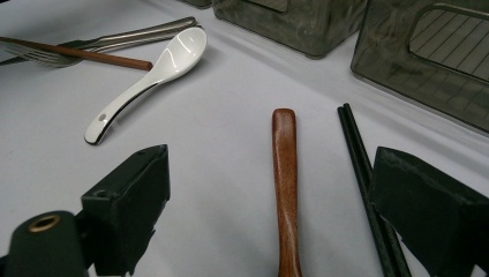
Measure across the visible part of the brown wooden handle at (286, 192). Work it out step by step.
True span ≈ 1.1 cm
Edges: (276, 193), (297, 192)
Span in pixels = √((297 − 276)² + (193 − 192)²) = 21 px
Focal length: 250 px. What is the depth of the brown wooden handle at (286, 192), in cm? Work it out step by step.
Depth = focal length × true span / span in pixels = 250 × 1.1 / 21 = 13.1 cm
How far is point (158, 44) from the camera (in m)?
0.264
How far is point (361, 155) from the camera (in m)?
0.147
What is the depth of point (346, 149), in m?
0.153
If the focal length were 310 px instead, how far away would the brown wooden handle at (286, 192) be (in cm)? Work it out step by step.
Depth = focal length × true span / span in pixels = 310 × 1.1 / 21 = 16.2 cm
